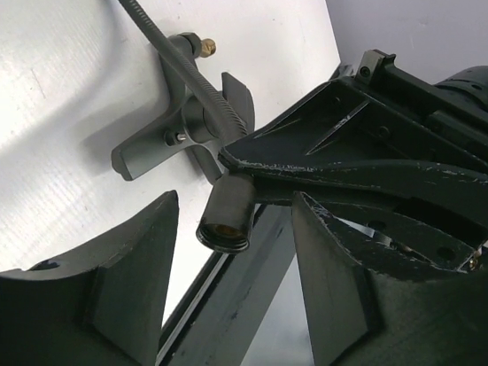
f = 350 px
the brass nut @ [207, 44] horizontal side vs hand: left
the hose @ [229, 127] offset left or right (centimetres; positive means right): -0.3
